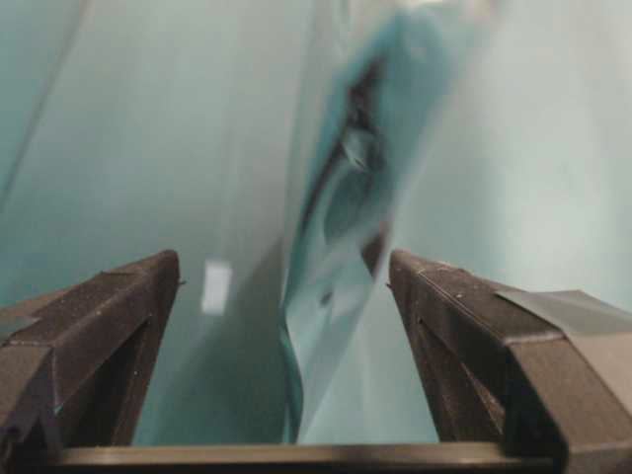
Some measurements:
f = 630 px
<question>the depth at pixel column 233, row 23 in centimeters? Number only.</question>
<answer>30.0</answer>
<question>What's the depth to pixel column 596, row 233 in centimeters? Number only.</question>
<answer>22.6</answer>
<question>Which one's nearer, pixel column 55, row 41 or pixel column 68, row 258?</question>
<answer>pixel column 68, row 258</answer>
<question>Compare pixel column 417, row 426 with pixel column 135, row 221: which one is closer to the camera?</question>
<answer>pixel column 417, row 426</answer>
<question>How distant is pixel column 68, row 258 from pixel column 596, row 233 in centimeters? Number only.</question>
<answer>18.8</answer>
